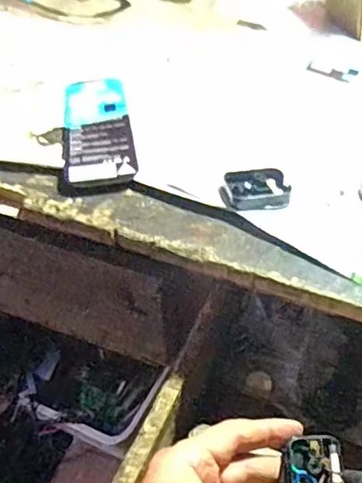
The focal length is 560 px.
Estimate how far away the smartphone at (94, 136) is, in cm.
50.5
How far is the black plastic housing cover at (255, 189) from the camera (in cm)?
44.2
